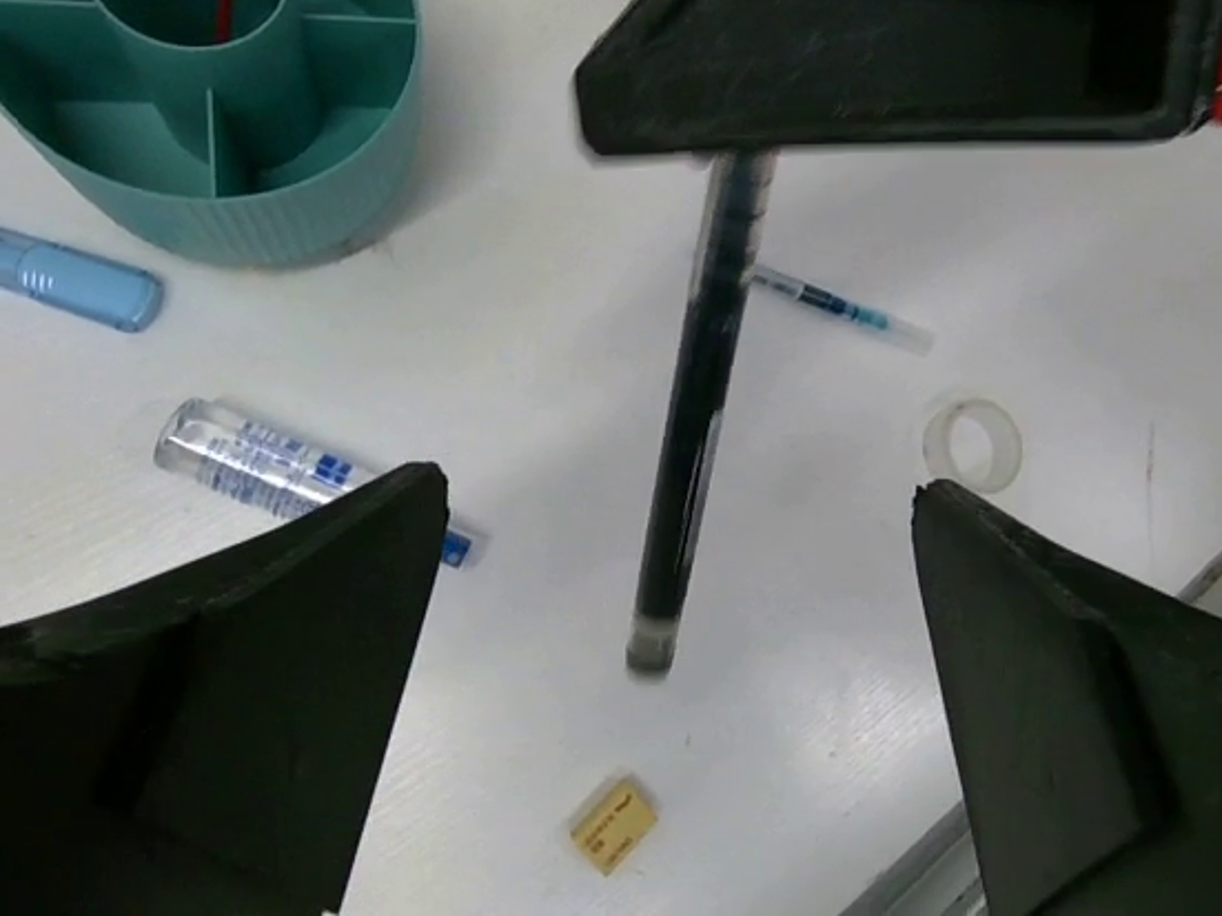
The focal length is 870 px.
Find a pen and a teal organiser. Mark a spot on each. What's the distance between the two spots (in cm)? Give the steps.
Pen: at (85, 285), depth ≈ 35.5 cm
Teal organiser: at (258, 149), depth ≈ 35.5 cm
Gap in the image plane ≈ 9.1 cm
Depth gap = 35.5 − 35.5 = 0.0 cm
Total distance = √(gap in the image plane² + depth gap²) = √(9.1² + 0.0²) = 9.1 cm
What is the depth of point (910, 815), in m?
0.43
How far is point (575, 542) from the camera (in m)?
0.41
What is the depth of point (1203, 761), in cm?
6.2
